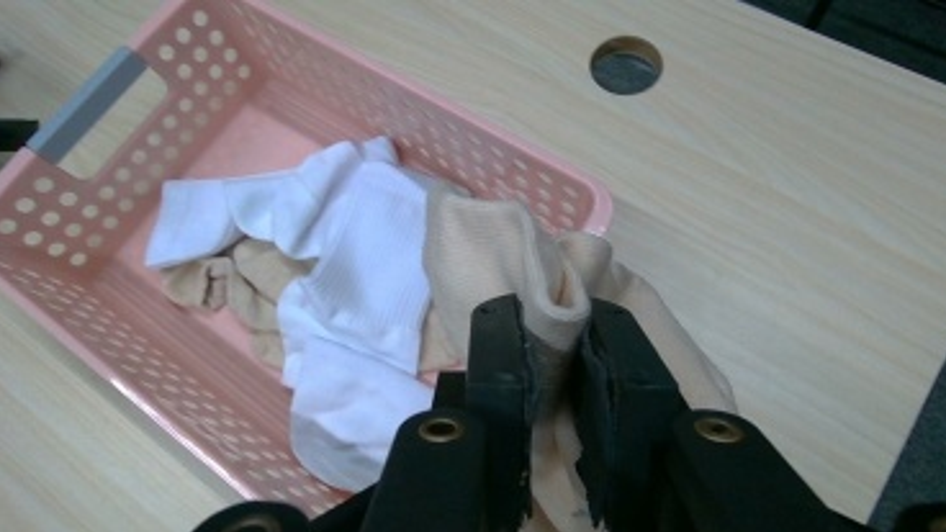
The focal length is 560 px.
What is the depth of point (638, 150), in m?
0.362
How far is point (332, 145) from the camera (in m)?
0.384
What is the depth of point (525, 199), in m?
0.319
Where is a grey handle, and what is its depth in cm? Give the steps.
Location: (122, 70)
Edge pixels: (40, 154), (136, 54)
Span in the image = √((136 - 40)² + (154 - 54)²) = 139 px
Real span ≈ 7.8 cm
Depth = focal length × real span / span in the image = 560 × 7.8 / 139 = 31.4 cm
